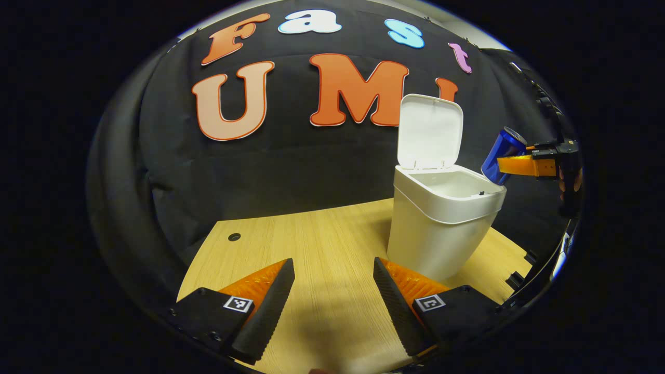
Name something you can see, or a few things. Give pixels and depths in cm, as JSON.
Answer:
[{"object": "wooden table", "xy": [312, 249], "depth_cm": 48.9}, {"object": "white desktop bin", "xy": [441, 229], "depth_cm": 21.4}]

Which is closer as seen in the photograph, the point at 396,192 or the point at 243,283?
the point at 243,283

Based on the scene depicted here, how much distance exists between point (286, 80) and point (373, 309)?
74.4 cm

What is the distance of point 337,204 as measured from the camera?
2.204ft

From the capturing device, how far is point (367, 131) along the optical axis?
53.7 cm

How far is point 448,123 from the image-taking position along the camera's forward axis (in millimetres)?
288

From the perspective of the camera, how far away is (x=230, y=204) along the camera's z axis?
1.849 ft

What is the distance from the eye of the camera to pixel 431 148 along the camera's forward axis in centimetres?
33.4

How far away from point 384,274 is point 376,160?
550 mm

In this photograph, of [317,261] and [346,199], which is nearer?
[317,261]

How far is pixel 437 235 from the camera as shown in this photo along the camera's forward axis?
22.3 centimetres

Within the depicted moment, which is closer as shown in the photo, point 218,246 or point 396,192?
point 396,192

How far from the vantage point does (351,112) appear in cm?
49.1

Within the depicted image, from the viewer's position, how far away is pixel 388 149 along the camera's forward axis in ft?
1.93

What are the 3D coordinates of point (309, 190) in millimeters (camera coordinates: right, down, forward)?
(-83, -5, 612)

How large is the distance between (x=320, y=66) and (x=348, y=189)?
20.47 inches

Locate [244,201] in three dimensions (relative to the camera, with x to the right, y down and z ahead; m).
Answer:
(-0.333, 0.042, 0.572)

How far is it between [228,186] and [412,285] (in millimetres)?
622
